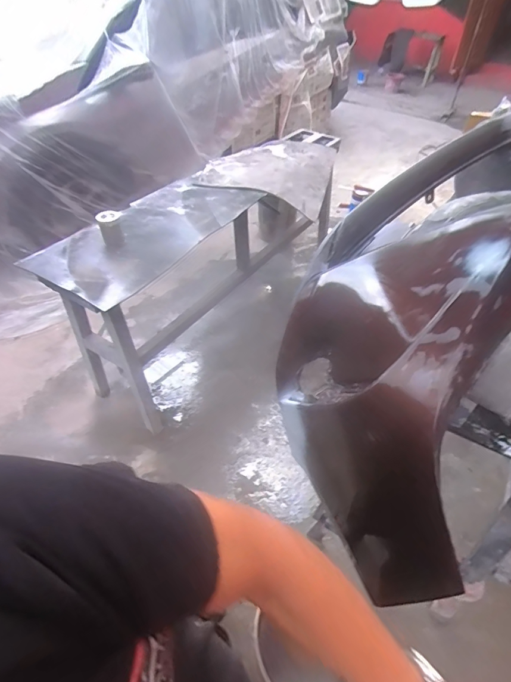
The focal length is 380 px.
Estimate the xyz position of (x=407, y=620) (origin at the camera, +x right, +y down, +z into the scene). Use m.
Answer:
(0.480, 0.886, 1.213)

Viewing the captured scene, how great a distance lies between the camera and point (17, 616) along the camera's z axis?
164 mm

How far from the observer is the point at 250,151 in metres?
1.919

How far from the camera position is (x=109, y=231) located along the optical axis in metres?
1.287

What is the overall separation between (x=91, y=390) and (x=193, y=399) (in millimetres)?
476

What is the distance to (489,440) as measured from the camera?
2.104 ft

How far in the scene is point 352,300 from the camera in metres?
0.769

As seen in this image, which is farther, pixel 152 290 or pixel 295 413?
pixel 152 290

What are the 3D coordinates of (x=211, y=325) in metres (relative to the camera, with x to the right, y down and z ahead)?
(-0.234, -0.083, 2.022)

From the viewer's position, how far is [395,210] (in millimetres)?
887

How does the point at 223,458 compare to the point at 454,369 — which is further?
the point at 223,458

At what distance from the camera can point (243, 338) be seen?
1964 mm

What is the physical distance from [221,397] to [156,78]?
176.6 cm

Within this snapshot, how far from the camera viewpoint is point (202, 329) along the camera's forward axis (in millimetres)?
2013

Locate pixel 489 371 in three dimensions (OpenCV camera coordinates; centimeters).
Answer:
(36.3, 4.8, 59.5)

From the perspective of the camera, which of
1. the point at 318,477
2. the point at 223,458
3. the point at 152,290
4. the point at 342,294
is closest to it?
the point at 342,294

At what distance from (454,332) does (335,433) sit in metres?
0.572

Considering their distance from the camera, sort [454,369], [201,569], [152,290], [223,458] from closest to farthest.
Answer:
[201,569] → [454,369] → [223,458] → [152,290]

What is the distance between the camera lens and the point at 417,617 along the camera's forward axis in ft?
3.971

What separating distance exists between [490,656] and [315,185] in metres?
1.915

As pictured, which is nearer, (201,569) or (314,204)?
(201,569)

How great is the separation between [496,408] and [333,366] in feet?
0.956

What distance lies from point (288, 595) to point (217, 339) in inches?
66.53
